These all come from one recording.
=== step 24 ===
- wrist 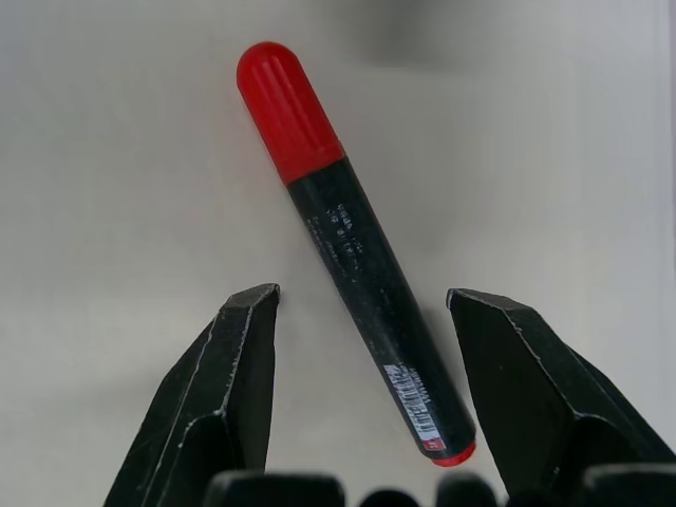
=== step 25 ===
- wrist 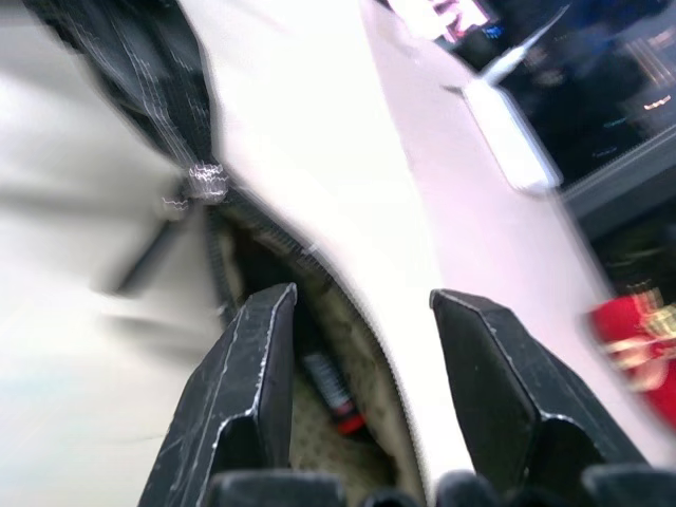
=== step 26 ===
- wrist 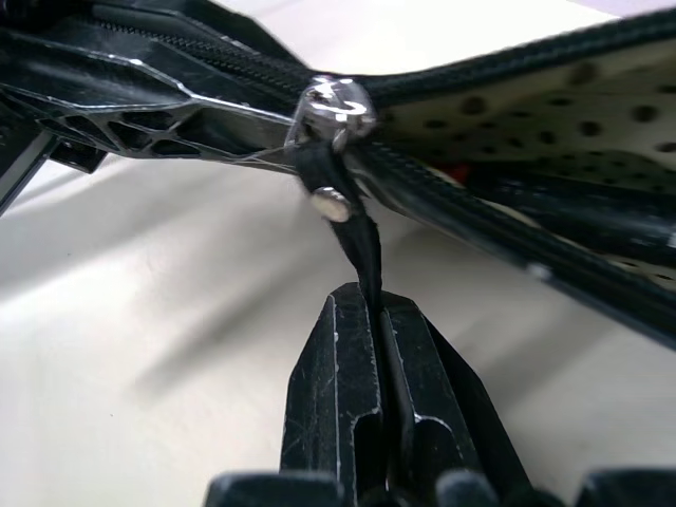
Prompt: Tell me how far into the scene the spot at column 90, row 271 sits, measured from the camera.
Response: 17.6 cm.

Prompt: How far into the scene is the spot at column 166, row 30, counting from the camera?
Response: 7.4 cm.

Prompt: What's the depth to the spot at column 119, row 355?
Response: 14.8 cm.

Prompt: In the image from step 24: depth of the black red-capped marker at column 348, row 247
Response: 10.9 cm.

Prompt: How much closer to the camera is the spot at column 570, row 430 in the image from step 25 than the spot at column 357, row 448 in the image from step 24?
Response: 6.3 cm.

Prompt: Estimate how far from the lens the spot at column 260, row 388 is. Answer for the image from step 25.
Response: 6.2 cm.

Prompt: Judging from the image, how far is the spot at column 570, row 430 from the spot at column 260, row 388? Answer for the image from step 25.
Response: 4.5 cm.

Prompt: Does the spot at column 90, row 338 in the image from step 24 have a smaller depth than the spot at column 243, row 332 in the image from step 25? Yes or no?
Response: No.

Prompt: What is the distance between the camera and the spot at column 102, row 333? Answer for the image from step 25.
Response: 16.9 cm.

